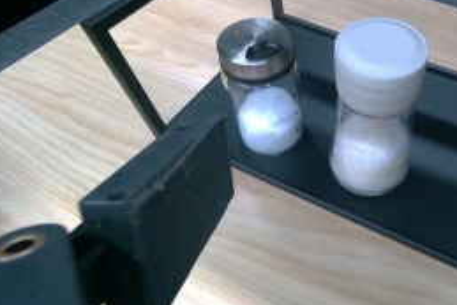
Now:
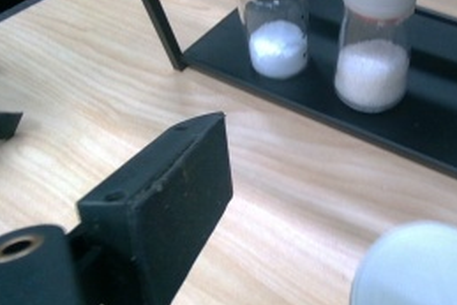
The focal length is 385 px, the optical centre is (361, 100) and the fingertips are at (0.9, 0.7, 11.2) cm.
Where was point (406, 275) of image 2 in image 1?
out of view
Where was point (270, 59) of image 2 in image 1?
[261, 136]
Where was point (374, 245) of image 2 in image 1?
out of view
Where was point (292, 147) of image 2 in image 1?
[286, 236]
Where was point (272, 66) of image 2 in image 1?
[263, 143]
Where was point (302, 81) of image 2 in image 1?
[297, 156]
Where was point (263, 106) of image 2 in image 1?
[255, 185]
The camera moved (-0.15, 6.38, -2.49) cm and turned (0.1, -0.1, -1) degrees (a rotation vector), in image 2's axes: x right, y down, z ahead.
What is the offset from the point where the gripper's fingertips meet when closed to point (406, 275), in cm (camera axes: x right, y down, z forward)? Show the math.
Same point in image 1: out of view, so can't triangulate
Estimated depth ≈ 12.1 cm
Right of the camera = (x − centre x) × depth ÷ focal length = (406 − 361) × 12.1 ÷ 385 = 1.4 cm
Down from the camera = (y − centre y) × depth ÷ focal length = (275 − 100) × 12.1 ÷ 385 = 5.5 cm
Offset = (right, down, depth) − fingertips = (1.4, 5.5, 12.1) − (0.9, 0.7, 11.2) = (0.5, 4.8, 0.9) cm
Would the fingertips close on that exact spot? no
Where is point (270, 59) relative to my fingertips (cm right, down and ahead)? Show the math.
Same point in image 1: (261, 136)
Lens distortion: small
With the camera's turn undone = (261, 136) rotated by (-0.1, 0.1, 1) degrees = (261, 135)
Shift in y = 135 − 59 = 76 px
Pixels from centre = 135 − 100 = 35 px
Depth = (focal length × move down − pixels from centre × move ahead) ÷ shift = (385 × 6.38 − 35 × (-2.49)) ÷ 76 = (2456.3 − (-87.15)) ÷ 76 = 2543.45 ÷ 76 = 33.5 cm
Right of the camera = (x − centre x) × depth ÷ focal length = (270 − 361) × 33.5 ÷ 385 = -7.9 cm
Down from the camera = (y − centre y) × depth ÷ focal length = (59 − 100) × 33.5 ÷ 385 = -3.6 cm
Offset = (right, down, depth) − fingertips = (-7.9, -3.6, 33.5) − (0.9, 0.7, 11.2) = (-8.8, -4.3, 22.3) cm
Would the fingertips close on that exact spot? no
